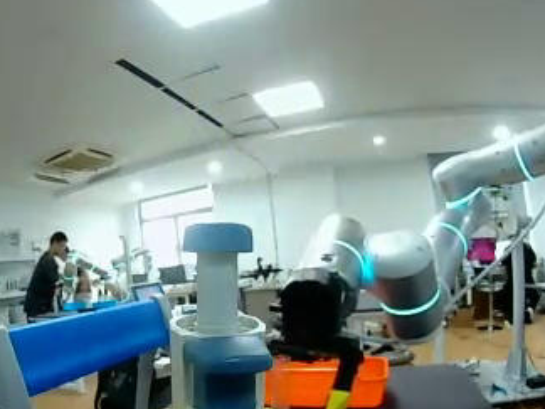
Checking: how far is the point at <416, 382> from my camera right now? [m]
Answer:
0.715
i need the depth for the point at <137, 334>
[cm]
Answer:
40.9
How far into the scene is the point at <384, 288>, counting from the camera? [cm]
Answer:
49.1
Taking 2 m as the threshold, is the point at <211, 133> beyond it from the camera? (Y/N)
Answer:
Y
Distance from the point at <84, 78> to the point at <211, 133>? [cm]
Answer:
189.8
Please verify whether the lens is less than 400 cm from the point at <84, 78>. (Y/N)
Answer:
Y
